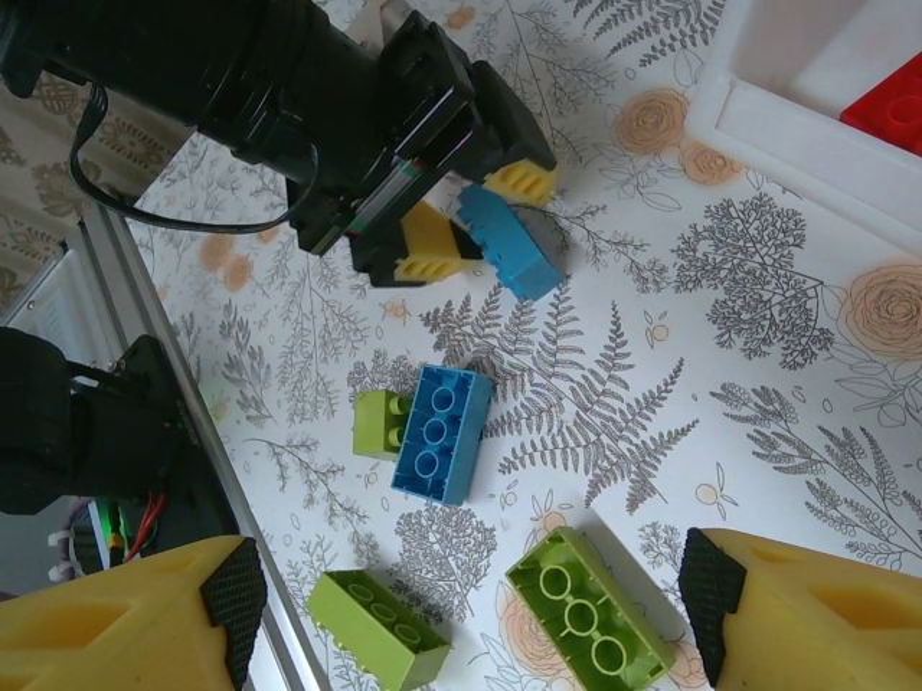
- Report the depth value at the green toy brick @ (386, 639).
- 24.4 cm from the camera.
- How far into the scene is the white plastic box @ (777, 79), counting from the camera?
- Roughly 25.1 cm from the viewpoint.
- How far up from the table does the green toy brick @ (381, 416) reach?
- It stands 3.1 cm high.
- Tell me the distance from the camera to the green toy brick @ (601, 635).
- Somewhere near 21.4 cm.
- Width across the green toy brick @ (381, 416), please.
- Maybe 2.5 cm.
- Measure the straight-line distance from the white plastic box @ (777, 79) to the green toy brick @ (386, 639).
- approx 30.4 cm
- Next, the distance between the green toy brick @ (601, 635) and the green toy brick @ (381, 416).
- Roughly 13.7 cm in a straight line.
